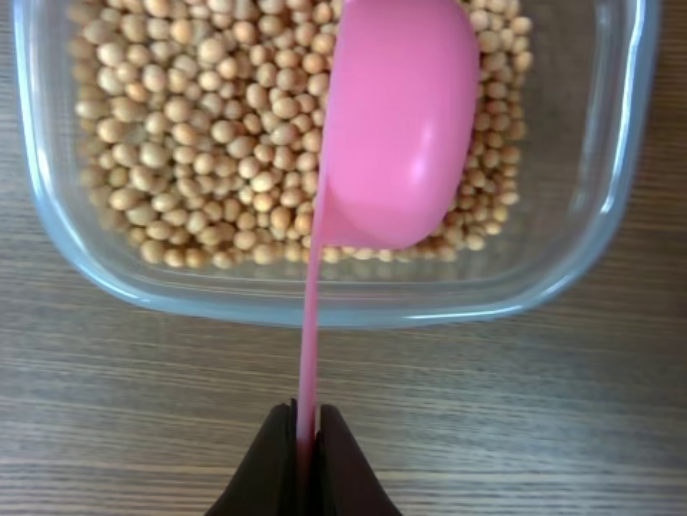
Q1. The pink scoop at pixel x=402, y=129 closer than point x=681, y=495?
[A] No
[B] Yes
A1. B

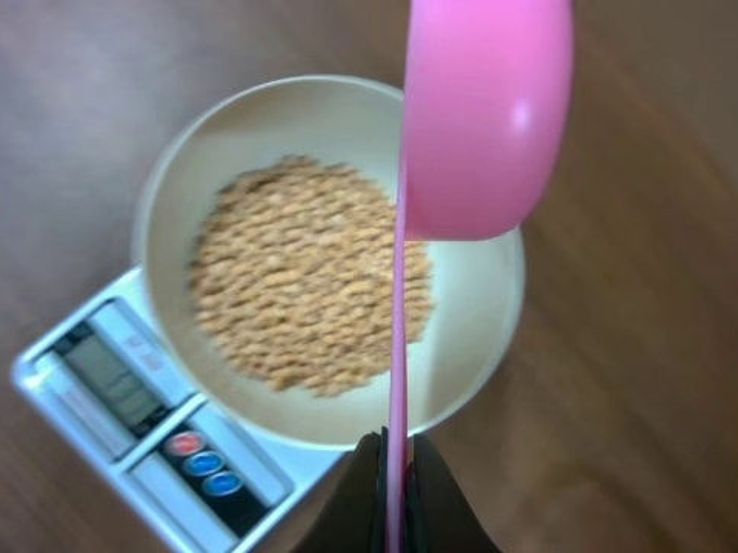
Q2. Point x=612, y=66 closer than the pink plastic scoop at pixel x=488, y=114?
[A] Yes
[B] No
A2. B

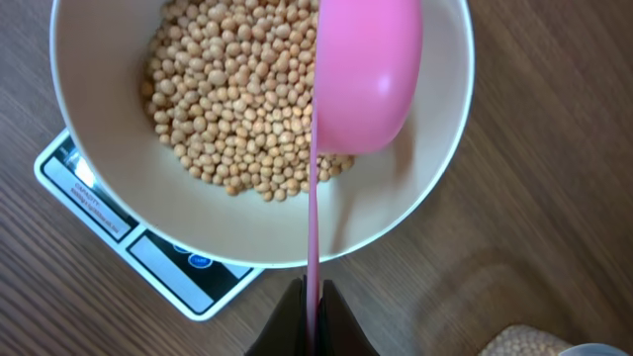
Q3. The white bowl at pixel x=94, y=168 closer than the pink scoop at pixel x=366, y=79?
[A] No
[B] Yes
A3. A

